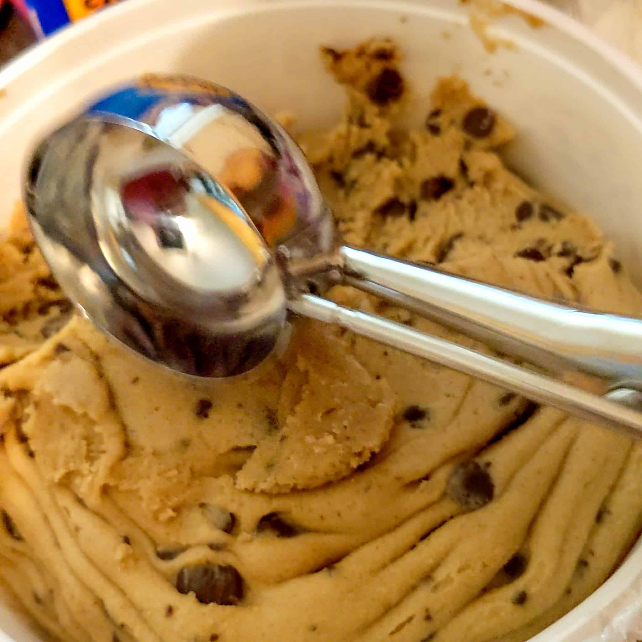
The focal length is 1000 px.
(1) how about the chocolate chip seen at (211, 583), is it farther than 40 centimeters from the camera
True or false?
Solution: False
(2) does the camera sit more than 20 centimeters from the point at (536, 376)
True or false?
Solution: False
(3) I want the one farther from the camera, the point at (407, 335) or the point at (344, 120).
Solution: The point at (344, 120)
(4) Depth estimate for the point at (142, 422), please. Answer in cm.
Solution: 17.4 centimeters
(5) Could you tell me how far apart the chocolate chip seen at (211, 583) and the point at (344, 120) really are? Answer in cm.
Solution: 9.6 centimeters
